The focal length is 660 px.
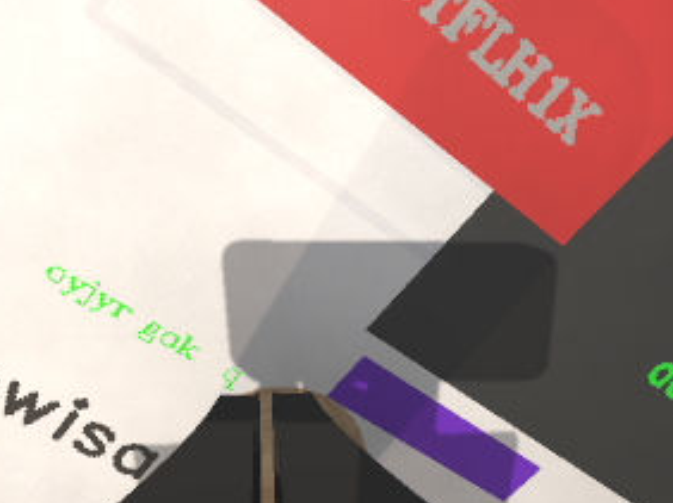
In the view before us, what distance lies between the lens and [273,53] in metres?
0.139

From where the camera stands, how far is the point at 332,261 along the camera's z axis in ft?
0.532

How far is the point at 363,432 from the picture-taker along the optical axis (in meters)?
0.187

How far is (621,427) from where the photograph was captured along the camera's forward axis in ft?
0.660

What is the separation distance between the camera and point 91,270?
0.152m

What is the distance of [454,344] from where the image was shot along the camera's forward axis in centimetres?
17.9

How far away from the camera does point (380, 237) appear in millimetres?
162
